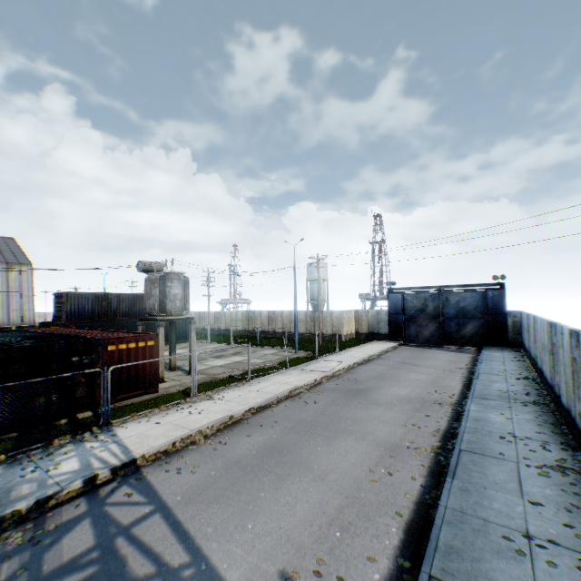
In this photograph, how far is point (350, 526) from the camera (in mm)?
5895

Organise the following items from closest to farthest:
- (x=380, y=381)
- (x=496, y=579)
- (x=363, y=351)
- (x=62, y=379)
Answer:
1. (x=496, y=579)
2. (x=62, y=379)
3. (x=380, y=381)
4. (x=363, y=351)

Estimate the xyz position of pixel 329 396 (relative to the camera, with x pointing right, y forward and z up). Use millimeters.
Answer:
(1948, 14328, -5216)

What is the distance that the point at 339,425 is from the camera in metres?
10.9

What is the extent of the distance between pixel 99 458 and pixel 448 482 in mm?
9385

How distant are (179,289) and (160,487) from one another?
40.4 ft

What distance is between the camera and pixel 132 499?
686 cm

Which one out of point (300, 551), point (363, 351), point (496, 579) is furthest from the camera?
point (363, 351)

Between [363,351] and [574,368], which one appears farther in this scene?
[363,351]

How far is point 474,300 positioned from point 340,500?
93.8 ft

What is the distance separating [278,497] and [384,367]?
15516 millimetres

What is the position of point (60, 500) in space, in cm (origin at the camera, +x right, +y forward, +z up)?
(-544, 687, -497)

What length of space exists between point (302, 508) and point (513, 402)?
11.0 metres

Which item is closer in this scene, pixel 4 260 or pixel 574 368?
pixel 574 368

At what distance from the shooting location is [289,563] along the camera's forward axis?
5.09m

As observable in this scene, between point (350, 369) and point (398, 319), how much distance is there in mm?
15672

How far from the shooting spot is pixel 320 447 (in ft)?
30.3

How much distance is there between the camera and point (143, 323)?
714 inches

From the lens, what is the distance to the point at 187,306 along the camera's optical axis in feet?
62.8

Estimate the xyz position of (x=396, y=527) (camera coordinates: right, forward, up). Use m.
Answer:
(2.13, 5.85, -4.78)

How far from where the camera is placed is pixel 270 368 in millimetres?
20031

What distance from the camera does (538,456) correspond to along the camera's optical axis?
26.5 ft

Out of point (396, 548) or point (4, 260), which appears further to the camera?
point (4, 260)
